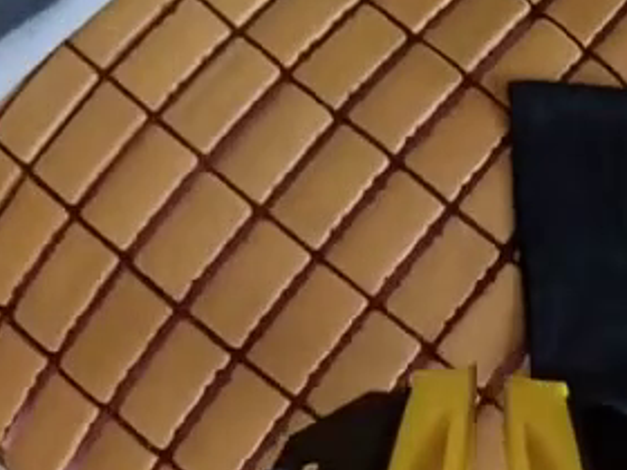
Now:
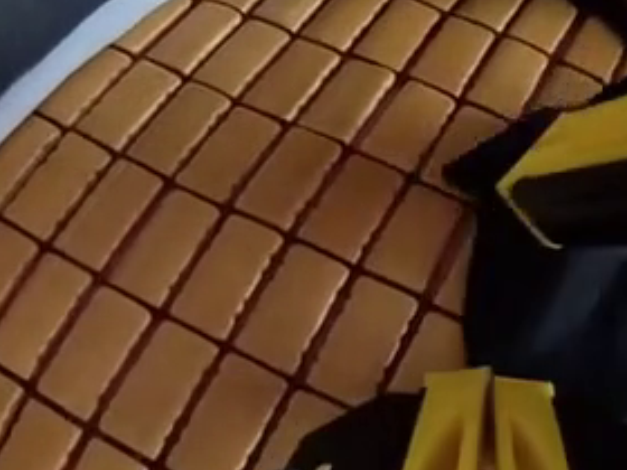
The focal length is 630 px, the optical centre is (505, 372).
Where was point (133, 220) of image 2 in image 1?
[245, 108]
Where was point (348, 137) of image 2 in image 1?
[470, 66]
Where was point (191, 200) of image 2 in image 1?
[306, 99]
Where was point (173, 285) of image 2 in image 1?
[277, 184]
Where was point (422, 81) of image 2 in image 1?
[554, 21]
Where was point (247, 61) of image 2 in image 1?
out of view
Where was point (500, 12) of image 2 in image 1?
out of view
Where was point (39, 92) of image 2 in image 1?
out of view
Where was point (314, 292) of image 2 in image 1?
[409, 221]
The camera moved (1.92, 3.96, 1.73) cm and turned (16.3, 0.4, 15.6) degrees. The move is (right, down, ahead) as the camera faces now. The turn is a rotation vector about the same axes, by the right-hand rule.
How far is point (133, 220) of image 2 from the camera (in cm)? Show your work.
Same point in image 1: (245, 108)
Lens distortion: too large to triangulate
Depth: about 16.4 cm
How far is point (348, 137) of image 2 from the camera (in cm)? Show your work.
Same point in image 1: (470, 66)
Lens distortion: too large to triangulate
Depth: about 18.9 cm
